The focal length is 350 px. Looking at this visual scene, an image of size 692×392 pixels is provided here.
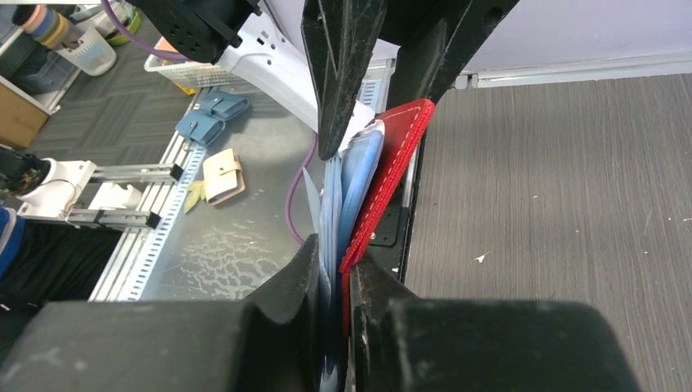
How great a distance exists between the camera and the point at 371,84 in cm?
71.9

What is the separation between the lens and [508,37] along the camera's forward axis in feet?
2.071

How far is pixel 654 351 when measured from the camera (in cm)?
37.9

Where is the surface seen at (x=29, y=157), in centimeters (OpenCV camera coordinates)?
(-69.2, -9.6, 77.4)

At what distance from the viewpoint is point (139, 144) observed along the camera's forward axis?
2313 mm

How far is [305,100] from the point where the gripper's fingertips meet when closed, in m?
0.296

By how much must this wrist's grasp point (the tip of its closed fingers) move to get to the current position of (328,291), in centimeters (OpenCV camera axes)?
(-0.1, 0.8, -5.0)

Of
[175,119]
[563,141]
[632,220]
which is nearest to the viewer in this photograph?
[632,220]

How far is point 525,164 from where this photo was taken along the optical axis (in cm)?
53.1

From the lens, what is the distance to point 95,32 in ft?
9.580

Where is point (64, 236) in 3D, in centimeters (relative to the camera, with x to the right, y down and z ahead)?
(-64.0, 8.3, 80.4)

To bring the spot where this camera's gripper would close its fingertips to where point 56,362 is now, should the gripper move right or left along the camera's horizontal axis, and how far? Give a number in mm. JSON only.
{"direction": "left", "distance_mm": 22}

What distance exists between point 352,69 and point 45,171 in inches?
36.42

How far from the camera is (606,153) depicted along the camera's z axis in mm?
499

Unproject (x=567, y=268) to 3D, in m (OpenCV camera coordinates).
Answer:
(0.287, 0.086, 0.445)

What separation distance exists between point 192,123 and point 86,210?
301 millimetres

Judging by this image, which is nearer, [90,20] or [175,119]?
[175,119]

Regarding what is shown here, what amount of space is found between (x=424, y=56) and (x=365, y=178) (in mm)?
87

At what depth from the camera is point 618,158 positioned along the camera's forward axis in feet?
1.609

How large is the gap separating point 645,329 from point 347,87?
45.8cm

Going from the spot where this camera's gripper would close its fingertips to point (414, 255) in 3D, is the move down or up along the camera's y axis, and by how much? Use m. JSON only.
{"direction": "down", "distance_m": 0.062}

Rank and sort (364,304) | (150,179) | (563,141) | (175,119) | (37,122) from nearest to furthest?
(364,304)
(563,141)
(150,179)
(175,119)
(37,122)

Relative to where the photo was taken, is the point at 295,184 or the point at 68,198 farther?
the point at 68,198

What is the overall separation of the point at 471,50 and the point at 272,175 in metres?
0.565

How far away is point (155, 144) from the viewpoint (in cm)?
225.3

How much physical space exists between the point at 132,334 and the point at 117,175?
36.79 inches

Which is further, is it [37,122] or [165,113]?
[37,122]
